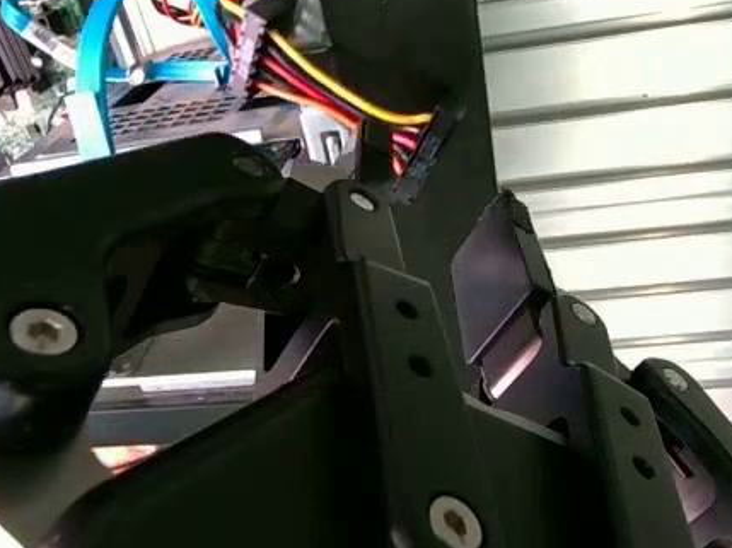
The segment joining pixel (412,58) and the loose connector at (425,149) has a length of 0.025 m.
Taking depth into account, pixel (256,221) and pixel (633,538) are 0.068 m apart.
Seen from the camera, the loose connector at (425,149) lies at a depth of 0.151 m.
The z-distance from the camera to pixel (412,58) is 0.158 m.
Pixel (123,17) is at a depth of 0.329 m.
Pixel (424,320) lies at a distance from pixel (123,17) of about 0.300 m.
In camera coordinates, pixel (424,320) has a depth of 0.092 m.
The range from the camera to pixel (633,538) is 0.074 m.
